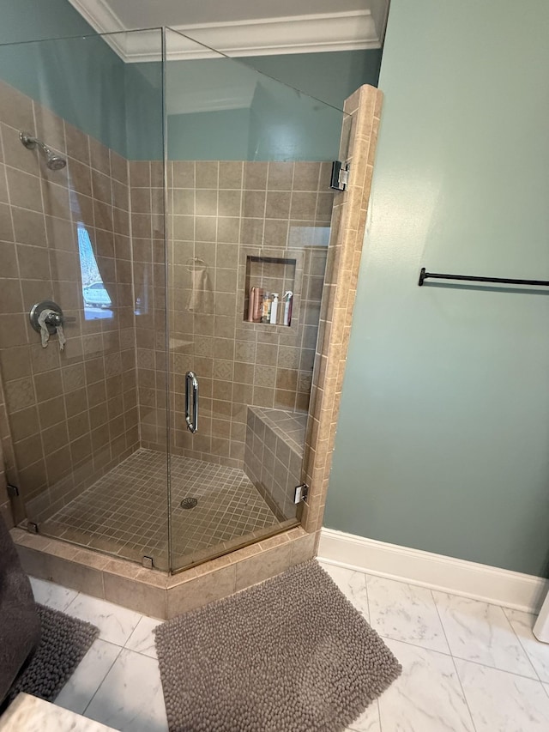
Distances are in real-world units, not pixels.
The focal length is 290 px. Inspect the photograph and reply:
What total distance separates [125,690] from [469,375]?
1624 millimetres

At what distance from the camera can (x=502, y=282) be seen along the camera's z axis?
102 cm

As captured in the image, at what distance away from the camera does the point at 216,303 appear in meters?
1.83

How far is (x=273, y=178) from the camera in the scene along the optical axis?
1643mm

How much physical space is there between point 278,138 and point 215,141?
36 cm

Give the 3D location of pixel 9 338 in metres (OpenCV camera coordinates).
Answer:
(-1.15, -0.12, 1.25)

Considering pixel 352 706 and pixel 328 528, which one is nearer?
pixel 352 706

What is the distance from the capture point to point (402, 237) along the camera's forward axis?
1077 millimetres

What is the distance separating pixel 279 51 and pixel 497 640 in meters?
2.92

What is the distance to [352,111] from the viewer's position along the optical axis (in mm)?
1034

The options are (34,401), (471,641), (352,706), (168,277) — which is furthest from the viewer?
(168,277)

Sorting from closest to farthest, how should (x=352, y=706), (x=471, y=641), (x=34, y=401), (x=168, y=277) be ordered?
1. (x=352, y=706)
2. (x=471, y=641)
3. (x=34, y=401)
4. (x=168, y=277)

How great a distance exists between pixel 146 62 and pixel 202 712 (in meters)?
2.57

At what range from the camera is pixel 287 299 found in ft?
5.90

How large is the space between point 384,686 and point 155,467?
1485 millimetres

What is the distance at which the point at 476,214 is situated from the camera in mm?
1016

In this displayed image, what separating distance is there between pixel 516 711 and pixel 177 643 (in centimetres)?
117

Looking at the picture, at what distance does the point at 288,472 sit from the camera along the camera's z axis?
1518 mm

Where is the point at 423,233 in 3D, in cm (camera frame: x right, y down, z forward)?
(54, -48, 106)

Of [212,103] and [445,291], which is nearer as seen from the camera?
[445,291]

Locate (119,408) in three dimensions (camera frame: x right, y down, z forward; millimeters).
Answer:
(-1002, 272, 1869)

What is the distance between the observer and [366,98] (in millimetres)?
976

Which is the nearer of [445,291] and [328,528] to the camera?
[445,291]
